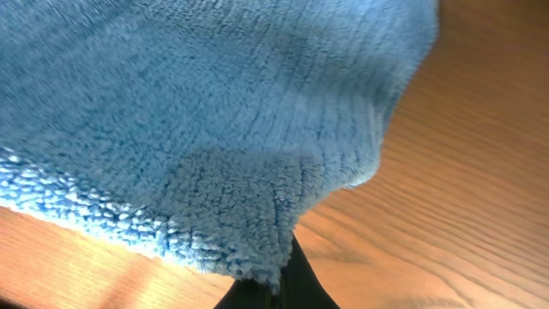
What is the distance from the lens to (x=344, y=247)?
197mm

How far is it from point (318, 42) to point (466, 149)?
0.353 feet

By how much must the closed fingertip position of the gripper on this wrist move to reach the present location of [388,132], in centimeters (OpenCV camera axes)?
(7.0, -4.7, 7.2)

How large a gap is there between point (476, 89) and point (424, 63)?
1.29 inches

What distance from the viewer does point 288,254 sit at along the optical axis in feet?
0.242

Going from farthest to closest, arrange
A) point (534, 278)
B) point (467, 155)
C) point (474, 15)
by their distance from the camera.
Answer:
point (534, 278) → point (467, 155) → point (474, 15)

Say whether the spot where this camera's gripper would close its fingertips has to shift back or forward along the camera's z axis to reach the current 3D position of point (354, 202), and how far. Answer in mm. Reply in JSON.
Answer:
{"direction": "forward", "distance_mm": 90}

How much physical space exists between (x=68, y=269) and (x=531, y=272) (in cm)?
35.6

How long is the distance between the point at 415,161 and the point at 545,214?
0.283 feet

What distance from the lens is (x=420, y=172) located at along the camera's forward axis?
17.2cm

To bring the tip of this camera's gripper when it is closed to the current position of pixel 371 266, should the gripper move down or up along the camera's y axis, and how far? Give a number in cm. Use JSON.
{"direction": "down", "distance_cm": 4.7}

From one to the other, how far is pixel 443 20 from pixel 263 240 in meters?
0.147

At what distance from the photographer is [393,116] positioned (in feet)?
0.534

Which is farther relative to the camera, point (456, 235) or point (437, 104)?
point (456, 235)

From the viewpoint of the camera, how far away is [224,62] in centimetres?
14.9

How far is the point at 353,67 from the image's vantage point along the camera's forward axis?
0.499 ft

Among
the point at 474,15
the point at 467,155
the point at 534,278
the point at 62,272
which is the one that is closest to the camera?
the point at 474,15

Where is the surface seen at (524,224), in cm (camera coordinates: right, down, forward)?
(15.9, 4.5, 17.4)

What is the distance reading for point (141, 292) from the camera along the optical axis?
0.238 m

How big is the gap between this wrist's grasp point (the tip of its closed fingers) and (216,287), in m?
0.156

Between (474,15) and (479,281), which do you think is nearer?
(474,15)

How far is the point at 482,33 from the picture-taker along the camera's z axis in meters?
0.143

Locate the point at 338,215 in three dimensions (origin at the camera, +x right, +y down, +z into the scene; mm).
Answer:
(45, 42, 189)

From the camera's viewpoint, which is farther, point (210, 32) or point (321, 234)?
point (321, 234)

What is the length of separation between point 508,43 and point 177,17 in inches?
6.91

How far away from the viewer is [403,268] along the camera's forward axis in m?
0.196

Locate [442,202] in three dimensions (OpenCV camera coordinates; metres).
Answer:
(0.109, 0.032, 0.176)
